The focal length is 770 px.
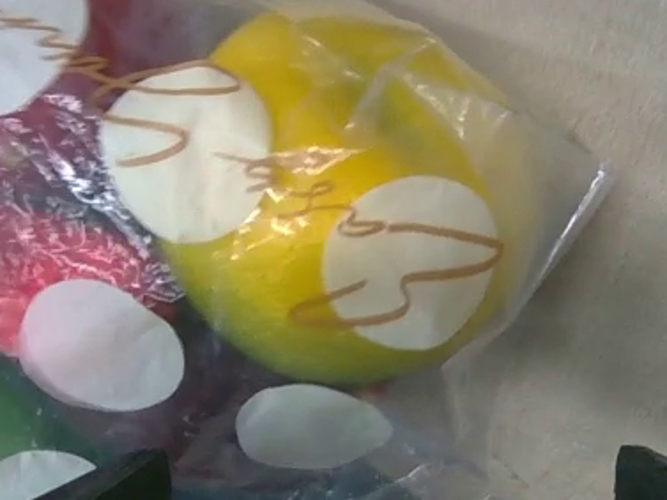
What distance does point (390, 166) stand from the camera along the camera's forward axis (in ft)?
0.40

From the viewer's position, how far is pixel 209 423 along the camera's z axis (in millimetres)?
140

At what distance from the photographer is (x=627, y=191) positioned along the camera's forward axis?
0.16 meters

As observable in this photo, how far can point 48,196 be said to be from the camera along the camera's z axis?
13.2cm

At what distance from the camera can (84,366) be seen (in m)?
0.14

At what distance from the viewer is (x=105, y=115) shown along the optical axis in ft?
0.42

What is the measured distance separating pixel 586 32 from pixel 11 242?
11.7cm

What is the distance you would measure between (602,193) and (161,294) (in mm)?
93

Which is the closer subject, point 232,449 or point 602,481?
point 232,449

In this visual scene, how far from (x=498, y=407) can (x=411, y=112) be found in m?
0.09

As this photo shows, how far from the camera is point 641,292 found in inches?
6.26

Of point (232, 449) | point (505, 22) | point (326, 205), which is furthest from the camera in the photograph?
point (505, 22)

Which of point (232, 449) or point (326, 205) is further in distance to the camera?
point (232, 449)

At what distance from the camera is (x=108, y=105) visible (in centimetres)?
12.7

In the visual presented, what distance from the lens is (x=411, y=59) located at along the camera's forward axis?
141 mm

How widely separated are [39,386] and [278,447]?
1.74 inches

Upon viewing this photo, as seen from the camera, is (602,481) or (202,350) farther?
(602,481)

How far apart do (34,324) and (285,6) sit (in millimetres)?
73

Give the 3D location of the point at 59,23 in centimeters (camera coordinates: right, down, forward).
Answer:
(-4.6, -3.8, 13.4)

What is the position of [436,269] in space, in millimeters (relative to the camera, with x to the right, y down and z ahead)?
(17, 3, 126)

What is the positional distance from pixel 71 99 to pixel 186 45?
0.02 metres

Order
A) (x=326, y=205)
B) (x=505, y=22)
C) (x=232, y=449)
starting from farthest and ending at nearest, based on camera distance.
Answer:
(x=505, y=22), (x=232, y=449), (x=326, y=205)

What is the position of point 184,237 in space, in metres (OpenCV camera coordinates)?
(-0.023, -0.002, 0.125)
